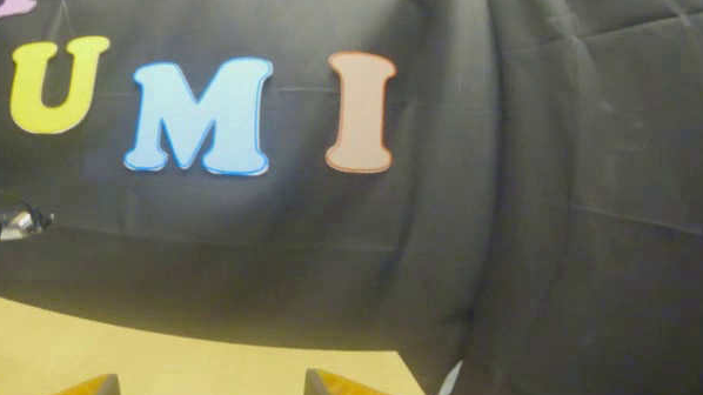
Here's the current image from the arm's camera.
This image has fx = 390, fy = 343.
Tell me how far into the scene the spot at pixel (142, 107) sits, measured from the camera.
It's roughly 73.7 centimetres from the lens.

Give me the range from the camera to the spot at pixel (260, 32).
About 78.8 centimetres from the camera.

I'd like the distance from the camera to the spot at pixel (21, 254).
About 66.6 centimetres.

